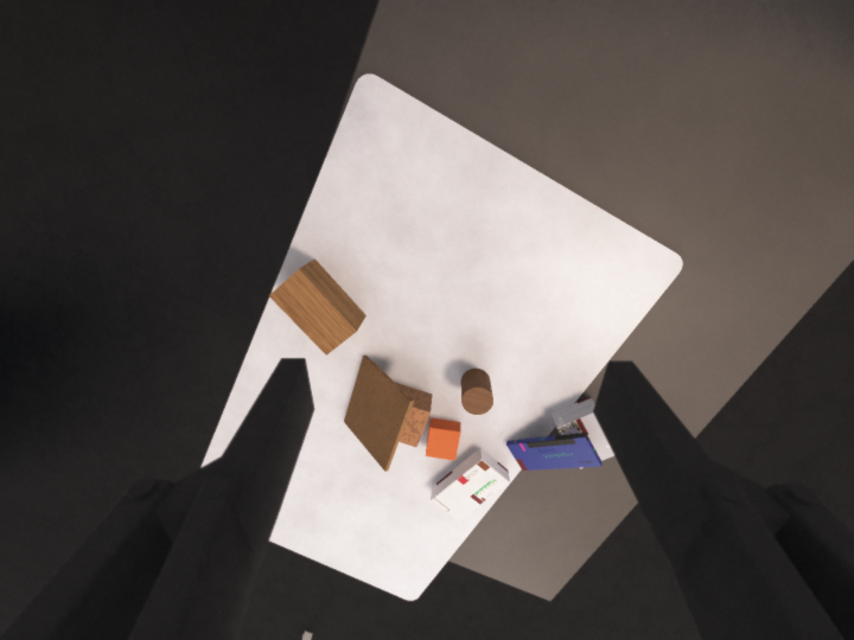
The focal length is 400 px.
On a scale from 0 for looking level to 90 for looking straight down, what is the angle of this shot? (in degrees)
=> 69
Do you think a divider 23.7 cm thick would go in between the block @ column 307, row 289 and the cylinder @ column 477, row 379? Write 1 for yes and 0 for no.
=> 0
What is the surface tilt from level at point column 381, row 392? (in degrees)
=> 43
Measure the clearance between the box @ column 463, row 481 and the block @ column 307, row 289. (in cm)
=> 21.3
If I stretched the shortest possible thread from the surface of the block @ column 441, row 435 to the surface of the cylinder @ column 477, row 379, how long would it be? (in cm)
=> 4.1
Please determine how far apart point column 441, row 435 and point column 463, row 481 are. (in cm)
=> 6.9
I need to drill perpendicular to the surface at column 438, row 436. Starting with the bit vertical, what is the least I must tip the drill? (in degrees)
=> 0
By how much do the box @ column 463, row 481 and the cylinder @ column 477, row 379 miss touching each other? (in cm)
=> 7.5
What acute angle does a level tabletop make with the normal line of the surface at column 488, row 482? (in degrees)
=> 90
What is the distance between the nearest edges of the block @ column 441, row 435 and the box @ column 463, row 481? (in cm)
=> 1.9
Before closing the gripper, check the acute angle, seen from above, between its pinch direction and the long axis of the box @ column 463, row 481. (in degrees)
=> 48
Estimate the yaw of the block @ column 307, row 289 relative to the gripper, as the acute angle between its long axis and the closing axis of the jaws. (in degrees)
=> 50
